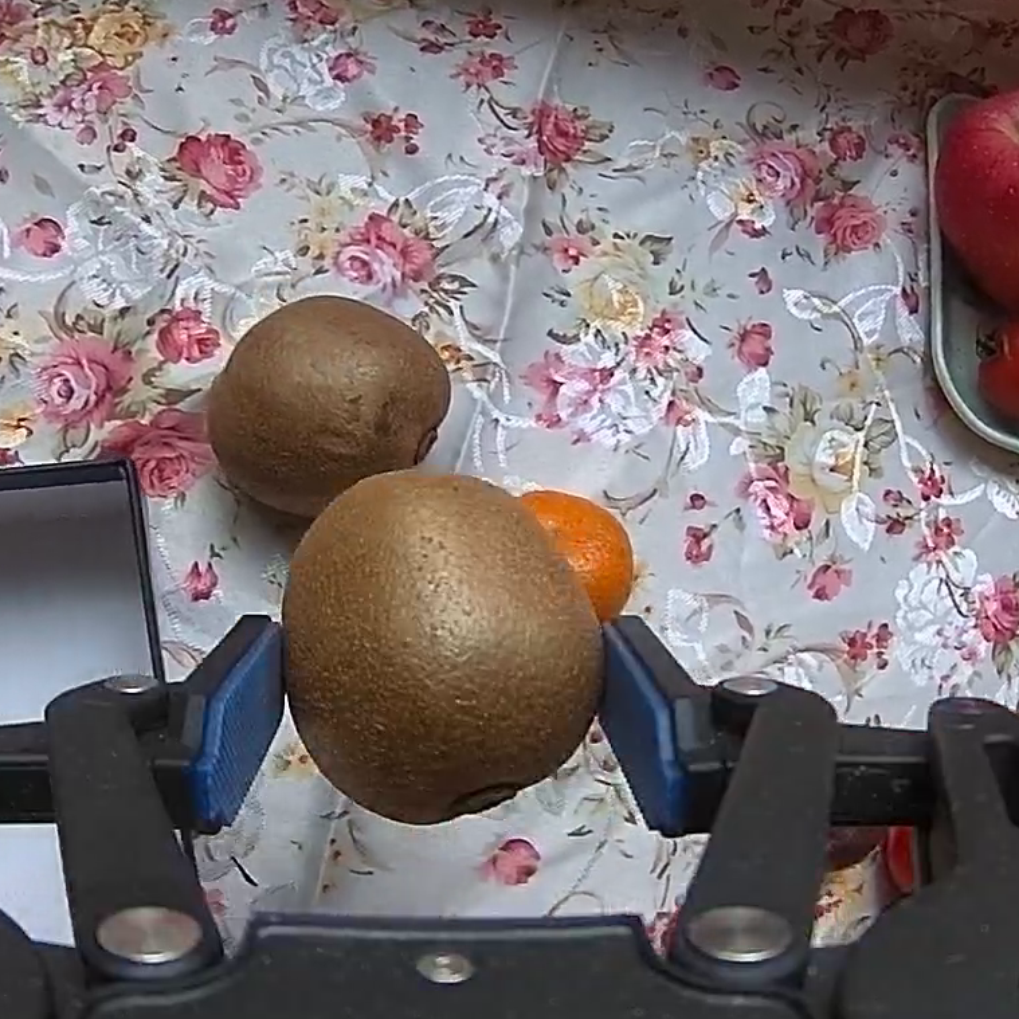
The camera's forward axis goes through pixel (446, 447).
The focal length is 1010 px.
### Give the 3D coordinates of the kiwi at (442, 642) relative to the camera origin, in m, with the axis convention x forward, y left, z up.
(0.122, 0.001, -0.030)

